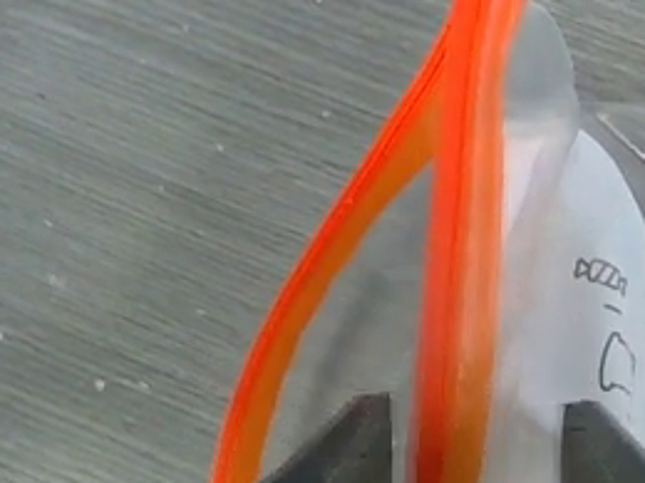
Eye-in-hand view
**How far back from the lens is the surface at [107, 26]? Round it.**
0.31 m.

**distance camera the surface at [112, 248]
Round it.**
0.30 m.

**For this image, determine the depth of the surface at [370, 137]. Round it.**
0.29 m.

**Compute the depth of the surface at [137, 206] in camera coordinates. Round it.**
0.30 m.

